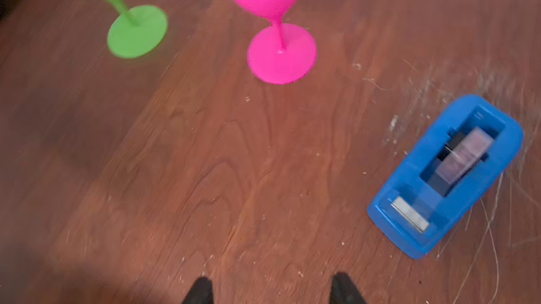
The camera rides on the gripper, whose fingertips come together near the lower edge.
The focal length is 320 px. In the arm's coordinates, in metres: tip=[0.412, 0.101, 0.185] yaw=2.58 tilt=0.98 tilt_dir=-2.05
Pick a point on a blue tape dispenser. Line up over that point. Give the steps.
Blue tape dispenser: pixel (468, 148)
Going straight down, the gripper lands at: (303, 300)
Offset right in the image ~ 0.118 m
Offset up in the image ~ 0.086 m
Image right, in the arm's axes = (cos(yaw), sin(yaw)) = (cos(2.58), sin(2.58)) = (-0.846, 0.533)
Image up, in the arm's axes = (-sin(yaw), cos(yaw)) = (-0.533, -0.846)
Move = offset right * image right + offset up * image up = 0.118 * (-0.846, 0.533) + 0.086 * (-0.533, -0.846) = (-0.146, -0.010) m
New position = tip + move = (0.412, 0.101) + (-0.146, -0.010) = (0.266, 0.091) m
Distance to move = sqrt((-0.146)**2 + (-0.010)**2) = 0.146 m
Lined up before the move (within 0.02 m)? 0.146 >= 0.02, so no
